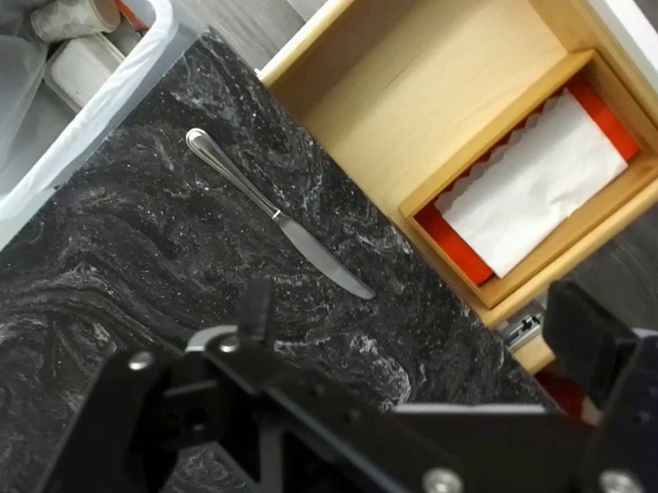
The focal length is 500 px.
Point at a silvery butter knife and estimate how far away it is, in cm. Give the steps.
Location: (312, 246)
Endpoints: (188, 131), (364, 299)
Apparent span = sqrt((364 - 188)^2 + (299 - 131)^2) = 243 px
True span: about 22.9 cm
Depth = focal length * true span / apparent span = 500 * 22.9 / 243 = 47.1 cm
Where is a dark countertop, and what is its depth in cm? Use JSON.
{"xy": [81, 280], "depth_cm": 49.9}
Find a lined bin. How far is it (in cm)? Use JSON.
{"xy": [110, 110], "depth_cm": 62.7}
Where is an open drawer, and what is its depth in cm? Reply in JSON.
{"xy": [425, 95], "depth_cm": 59.0}
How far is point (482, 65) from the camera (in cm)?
58.0
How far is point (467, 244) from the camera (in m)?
0.608
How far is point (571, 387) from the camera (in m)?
0.646
